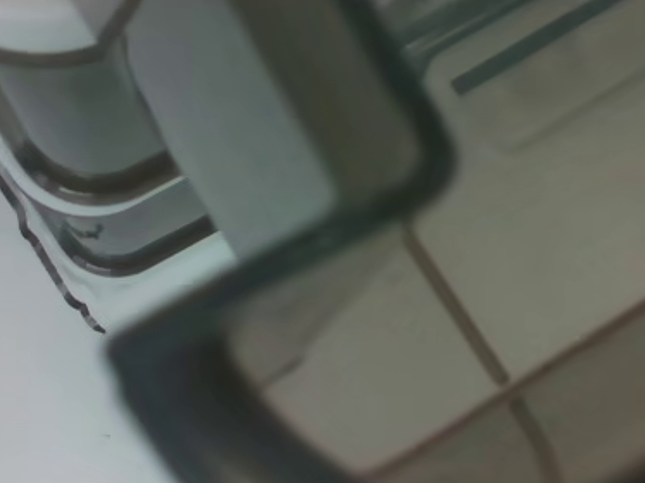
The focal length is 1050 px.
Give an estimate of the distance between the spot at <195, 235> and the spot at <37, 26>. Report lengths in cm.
~17.8 cm
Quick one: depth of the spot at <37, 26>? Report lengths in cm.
~13.1 cm
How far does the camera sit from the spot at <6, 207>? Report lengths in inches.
~13.0 in
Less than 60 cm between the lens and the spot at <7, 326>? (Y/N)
Y
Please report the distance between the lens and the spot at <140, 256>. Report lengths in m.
~0.300 m
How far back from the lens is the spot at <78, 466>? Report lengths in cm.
~32.8 cm
